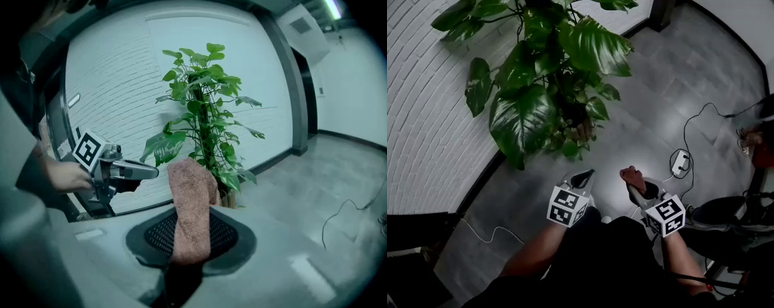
Q1. From this vantage point, how far off is the brick wall at <116, 90>?
A1. 0.749m.

Q2. From this vantage point, how far off is the surface at <270, 173>?
A2. 1.255m.

Q3. From this vantage point, how far off is the leafy green potted plant at <205, 115>?
A3. 0.672m.

Q4. From this vantage point, how far off is the surface at <221, 141>?
A4. 0.716m.

